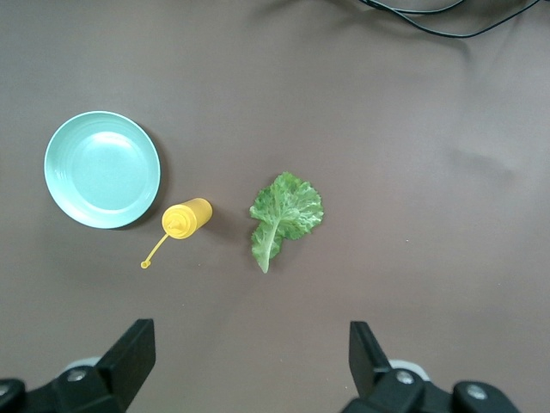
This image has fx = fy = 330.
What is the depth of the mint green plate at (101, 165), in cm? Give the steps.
Physical size ≈ 19.7 cm
Opposite edges: (102, 112), (102, 227)
Size in pixels = 227 − 112 = 115 px
Distance = focal length × physical size ÷ size in pixels = 330 × 19.7 ÷ 115 = 56.5 cm
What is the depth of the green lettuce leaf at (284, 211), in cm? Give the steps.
Physical size ≈ 14.3 cm
Opposite edges: (252, 242), (312, 187)
Size in pixels = √((312 − 252)² + (242 − 187)²) = 81 px
Distance = focal length × physical size ÷ size in pixels = 330 × 14.3 ÷ 81 = 58.3 cm
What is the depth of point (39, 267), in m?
0.609
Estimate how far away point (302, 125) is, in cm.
58.1
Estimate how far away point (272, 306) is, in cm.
61.6
